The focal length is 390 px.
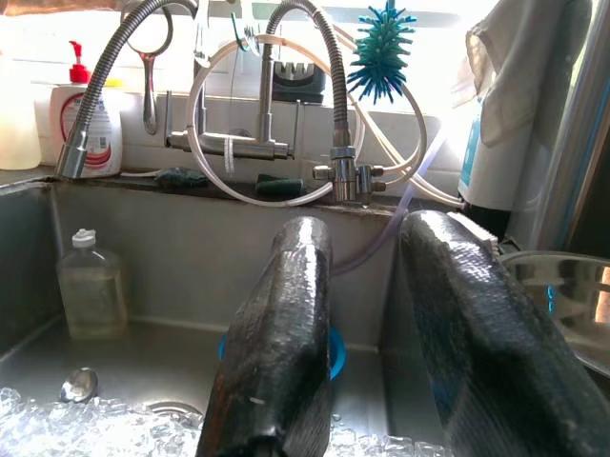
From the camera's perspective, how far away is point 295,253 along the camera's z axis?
73 mm

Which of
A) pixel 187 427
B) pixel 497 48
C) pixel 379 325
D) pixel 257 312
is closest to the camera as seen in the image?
pixel 257 312

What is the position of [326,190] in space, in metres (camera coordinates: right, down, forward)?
(0.031, -0.046, 0.529)

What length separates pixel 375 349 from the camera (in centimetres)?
55.7

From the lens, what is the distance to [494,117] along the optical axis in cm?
39.1

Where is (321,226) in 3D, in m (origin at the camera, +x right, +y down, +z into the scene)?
(0.004, 0.001, 0.091)

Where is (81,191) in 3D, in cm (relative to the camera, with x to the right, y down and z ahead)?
(-33.5, -4.7, 55.7)

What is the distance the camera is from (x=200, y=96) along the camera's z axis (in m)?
0.521

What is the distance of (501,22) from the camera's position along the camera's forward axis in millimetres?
378

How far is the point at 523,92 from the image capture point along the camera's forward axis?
0.374 metres

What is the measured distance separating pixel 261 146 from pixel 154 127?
187mm

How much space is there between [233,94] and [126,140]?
0.192m

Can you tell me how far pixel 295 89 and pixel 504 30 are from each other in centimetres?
27.8

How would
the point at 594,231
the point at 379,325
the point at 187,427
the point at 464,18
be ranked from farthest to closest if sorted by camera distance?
the point at 379,325
the point at 464,18
the point at 594,231
the point at 187,427

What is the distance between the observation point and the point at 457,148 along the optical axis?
1.724 feet

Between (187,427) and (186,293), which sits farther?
(186,293)

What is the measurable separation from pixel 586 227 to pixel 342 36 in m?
0.288

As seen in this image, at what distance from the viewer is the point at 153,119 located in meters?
0.577

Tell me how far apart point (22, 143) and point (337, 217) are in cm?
51.2

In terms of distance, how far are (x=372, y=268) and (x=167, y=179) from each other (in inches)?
12.72

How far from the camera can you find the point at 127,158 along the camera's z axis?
1.983ft

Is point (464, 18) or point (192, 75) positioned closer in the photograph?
point (464, 18)

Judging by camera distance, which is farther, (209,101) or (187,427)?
(209,101)
